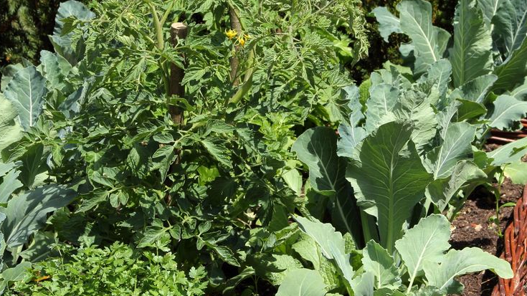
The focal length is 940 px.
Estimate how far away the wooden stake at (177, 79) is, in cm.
325.8
